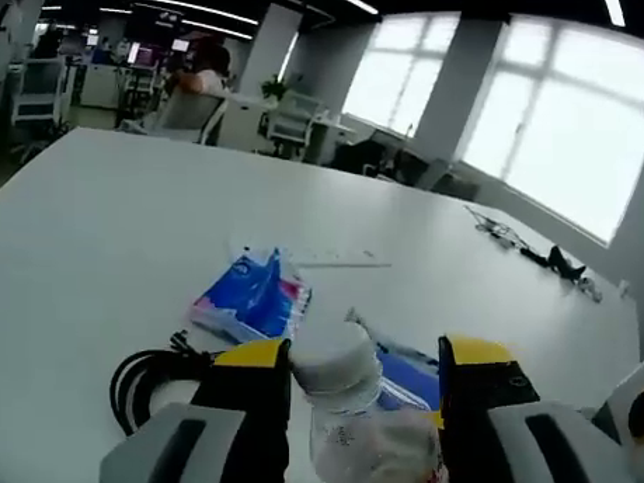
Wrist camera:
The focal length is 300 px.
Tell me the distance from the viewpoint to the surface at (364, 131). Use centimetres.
382.1 centimetres
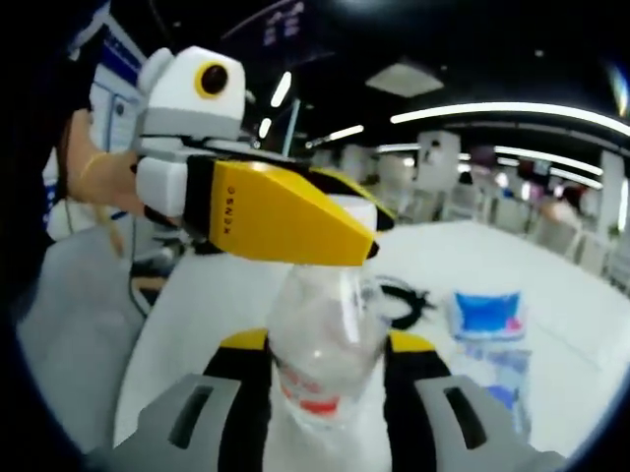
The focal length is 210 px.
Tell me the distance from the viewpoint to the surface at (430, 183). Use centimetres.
297.1 centimetres
